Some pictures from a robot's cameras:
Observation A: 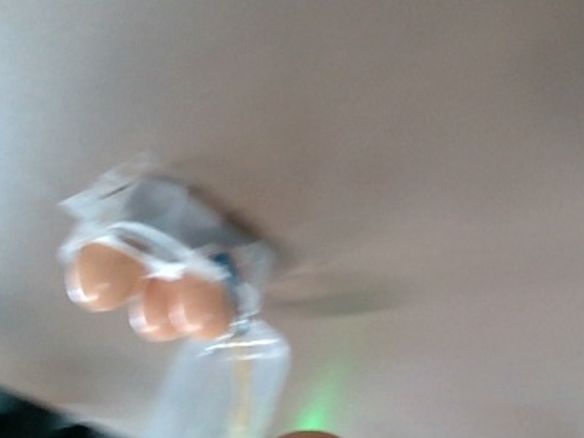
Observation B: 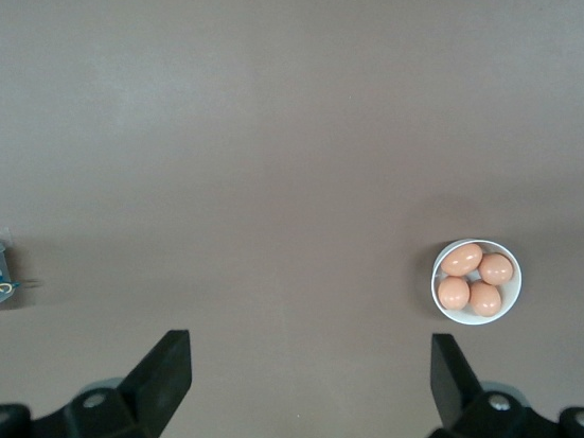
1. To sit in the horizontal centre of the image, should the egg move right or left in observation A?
right
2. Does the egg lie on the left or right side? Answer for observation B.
right
